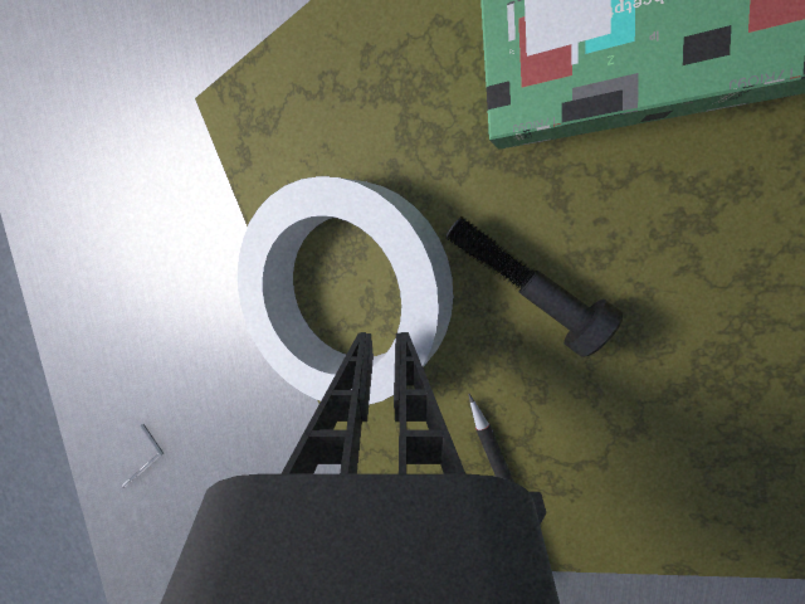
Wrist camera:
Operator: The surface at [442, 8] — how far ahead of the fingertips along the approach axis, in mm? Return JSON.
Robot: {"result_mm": 85}
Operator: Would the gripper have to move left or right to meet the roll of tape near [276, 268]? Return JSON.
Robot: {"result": "left"}
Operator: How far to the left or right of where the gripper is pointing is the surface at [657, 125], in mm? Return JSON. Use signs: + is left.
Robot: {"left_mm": -98}
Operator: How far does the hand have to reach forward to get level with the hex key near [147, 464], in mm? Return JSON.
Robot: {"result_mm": 43}
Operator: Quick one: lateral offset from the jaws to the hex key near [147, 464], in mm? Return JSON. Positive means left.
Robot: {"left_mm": 202}
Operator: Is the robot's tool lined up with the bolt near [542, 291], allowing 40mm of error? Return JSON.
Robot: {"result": false}
